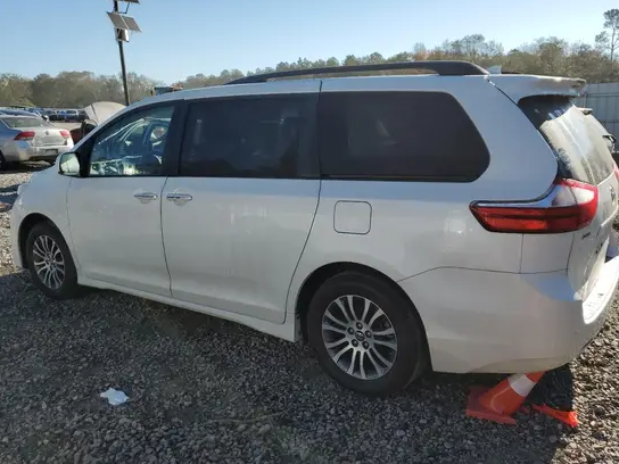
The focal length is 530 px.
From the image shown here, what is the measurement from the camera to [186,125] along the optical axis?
3672 mm

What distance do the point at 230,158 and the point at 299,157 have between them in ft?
1.78

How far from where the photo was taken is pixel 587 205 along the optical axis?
2.49m

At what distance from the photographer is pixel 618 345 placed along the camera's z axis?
357 centimetres

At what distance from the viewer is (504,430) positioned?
2754mm

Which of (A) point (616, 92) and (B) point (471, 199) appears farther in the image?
(A) point (616, 92)

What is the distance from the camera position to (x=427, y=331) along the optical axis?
9.06 ft

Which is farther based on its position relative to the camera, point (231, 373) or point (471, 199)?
point (231, 373)

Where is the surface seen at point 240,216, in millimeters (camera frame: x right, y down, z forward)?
(-428, -95, 3290)

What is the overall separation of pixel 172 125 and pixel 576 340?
288 centimetres

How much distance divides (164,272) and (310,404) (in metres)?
1.48

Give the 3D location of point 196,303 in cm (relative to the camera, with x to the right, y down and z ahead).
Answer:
(-80, 50, 372)

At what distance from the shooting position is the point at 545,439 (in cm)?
267

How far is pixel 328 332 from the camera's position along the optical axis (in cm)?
316

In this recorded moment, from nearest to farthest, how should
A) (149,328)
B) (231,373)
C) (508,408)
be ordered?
(508,408)
(231,373)
(149,328)

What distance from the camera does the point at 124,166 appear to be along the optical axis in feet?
13.2

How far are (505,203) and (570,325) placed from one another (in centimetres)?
69

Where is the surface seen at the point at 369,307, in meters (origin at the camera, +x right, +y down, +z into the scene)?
(0.34, 0.43, 2.96)

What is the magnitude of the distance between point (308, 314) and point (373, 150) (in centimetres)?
105

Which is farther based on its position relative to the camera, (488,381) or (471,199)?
(488,381)

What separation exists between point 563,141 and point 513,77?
41 centimetres

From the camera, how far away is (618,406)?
2896 mm

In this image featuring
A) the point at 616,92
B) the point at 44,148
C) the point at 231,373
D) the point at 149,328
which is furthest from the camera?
the point at 616,92
